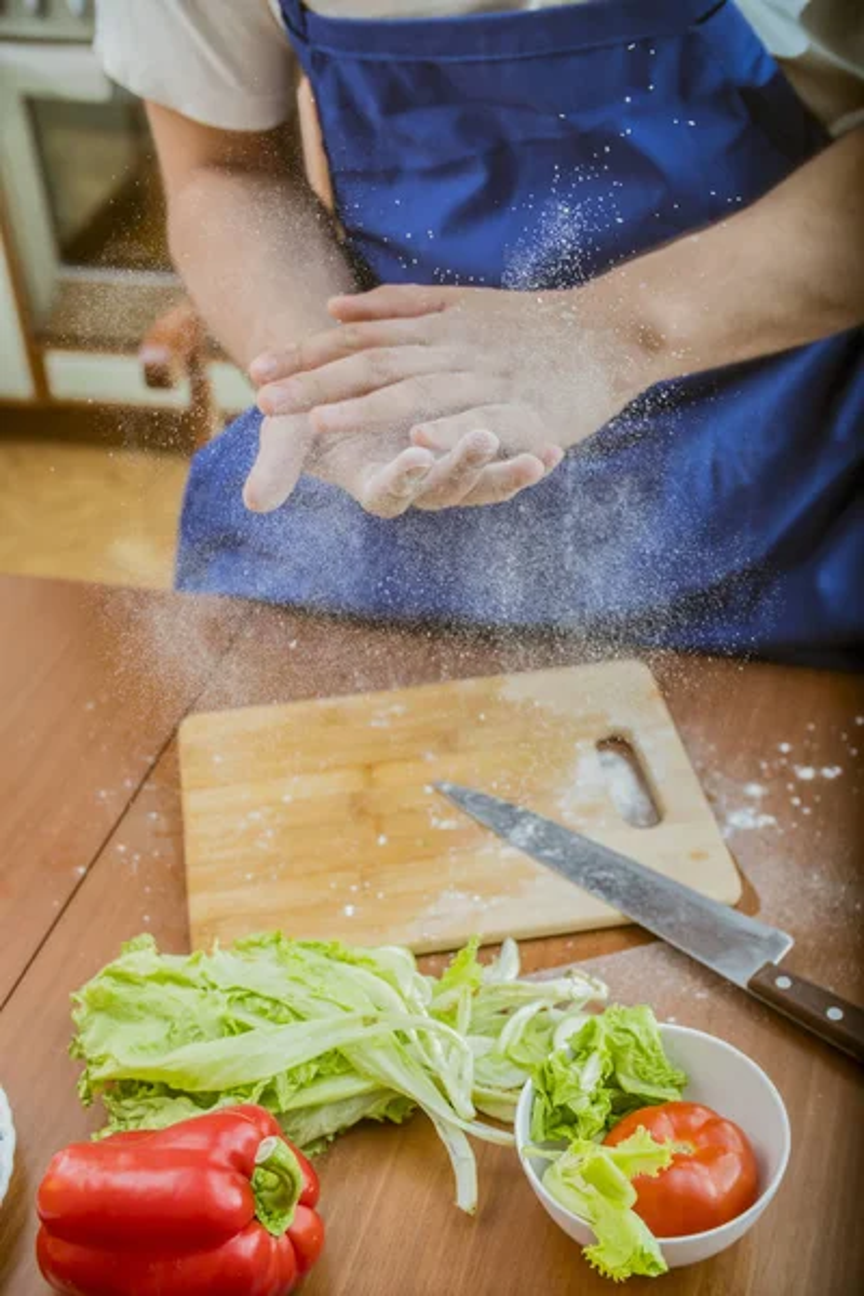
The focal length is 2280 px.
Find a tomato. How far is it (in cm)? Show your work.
Position in the image: (692, 1169)
Edges: (659, 1104), (718, 1225)
Apparent size = sqrt((718 - 659)^2 + (1225 - 1104)^2) = 135 px
True size: about 6.4 cm
Distance = focal length * true size / apparent size = 2280 * 6.4 / 135 = 108.1 cm
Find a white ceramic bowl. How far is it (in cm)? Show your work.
Position in the image: (716, 1094)
Edges: (547, 1210), (778, 1094)
Apparent size = sqrt((778 - 547)^2 + (1210 - 1094)^2) = 258 px
True size: about 12.8 cm
Distance = focal length * true size / apparent size = 2280 * 12.8 / 258 = 113.1 cm
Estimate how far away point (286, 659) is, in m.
1.288
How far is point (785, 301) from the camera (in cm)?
118.1
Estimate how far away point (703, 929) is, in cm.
123.1
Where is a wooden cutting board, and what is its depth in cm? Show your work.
Position in the image: (400, 839)
Edges: (189, 834), (694, 783)
Apparent size = sqrt((694 - 189)^2 + (834 - 783)^2) = 508 px
True size: about 29.0 cm
Distance = focal length * true size / apparent size = 2280 * 29.0 / 508 = 130.2 cm
